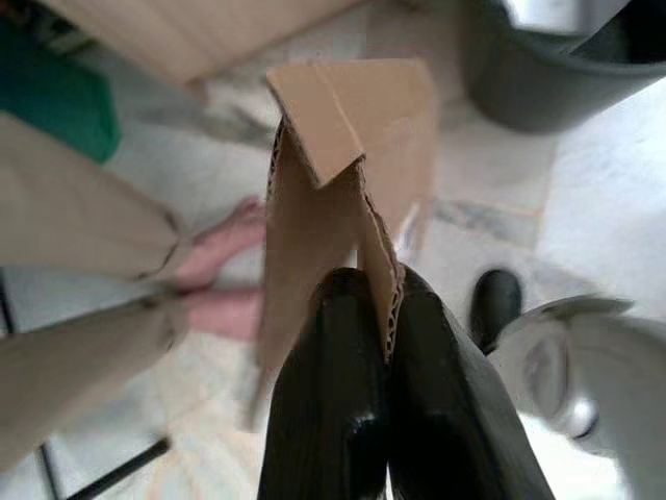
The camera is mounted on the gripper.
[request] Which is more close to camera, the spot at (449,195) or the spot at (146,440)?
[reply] spot at (449,195)
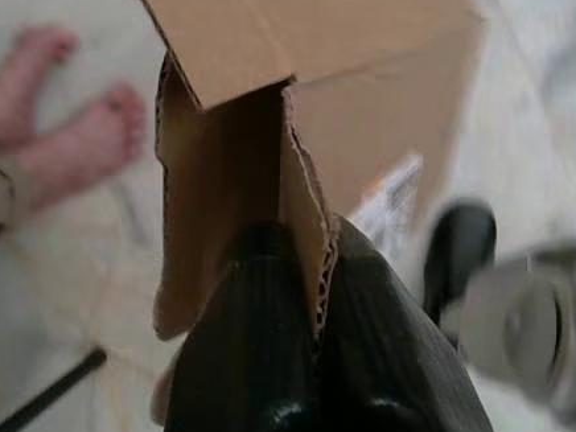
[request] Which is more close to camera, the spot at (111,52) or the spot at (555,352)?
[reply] spot at (555,352)
